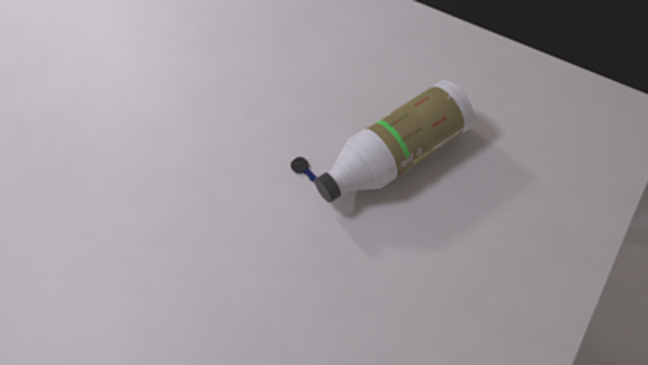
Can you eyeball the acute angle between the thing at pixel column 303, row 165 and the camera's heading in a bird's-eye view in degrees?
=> Approx. 39 degrees.
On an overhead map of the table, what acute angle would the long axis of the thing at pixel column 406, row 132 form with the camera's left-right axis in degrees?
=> Approx. 36 degrees.
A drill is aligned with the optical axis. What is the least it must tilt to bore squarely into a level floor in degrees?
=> Approx. 31 degrees.
